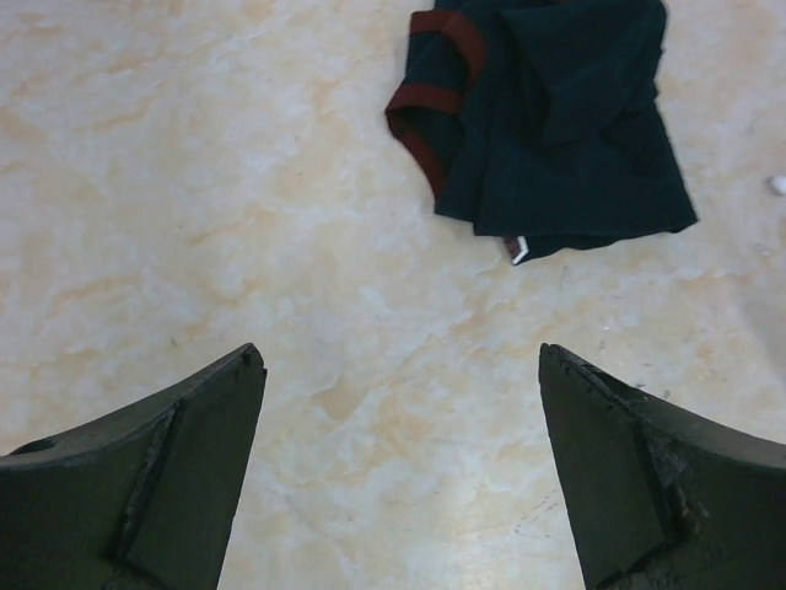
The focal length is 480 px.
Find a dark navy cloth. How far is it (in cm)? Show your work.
Location: (525, 113)
Edges: (402, 142), (655, 103)
Apparent size = sqrt((655 - 402)**2 + (142 - 103)**2) = 256 px
Actual size ~ 18.9 cm
Depth = focal length * actual size / apparent size = 480 * 18.9 / 256 = 35.4 cm
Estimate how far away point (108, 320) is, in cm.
37.0
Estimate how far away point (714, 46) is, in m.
0.379
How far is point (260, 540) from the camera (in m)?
0.332
